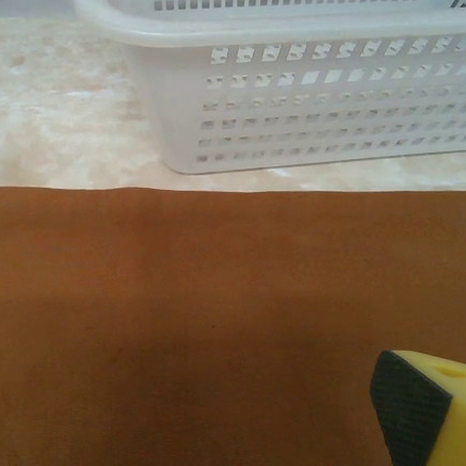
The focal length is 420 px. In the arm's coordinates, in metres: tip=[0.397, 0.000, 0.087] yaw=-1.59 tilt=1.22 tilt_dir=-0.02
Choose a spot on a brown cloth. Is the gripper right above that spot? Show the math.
Brown cloth: pixel (132, 326)
Going straight down, the gripper lands at: (174, 463)
Error right in the image ≈ -0.018 m
Error up in the image ≈ 0.053 m
Image right, in the arm's axes = (cos(yaw), sin(yaw)) = (cos(-1.59), sin(-1.59)) = (-0.019, -1.000)
Image up, in the arm's axes = (-sin(yaw), cos(yaw)) = (1.000, -0.019)
Move = error right × image right + error up × image up = -0.018 × (-0.019, -1.000) + 0.053 × (1.000, -0.019) = (0.053, 0.017) m
Target = tip + move = (0.397, 0.000) + (0.053, 0.017) = (0.450, 0.017) m
Length of the move = √(0.053² + 0.017²) = 0.056 m
Lined up (within 0.02 m)? 0.056 ≥ 0.02, so no
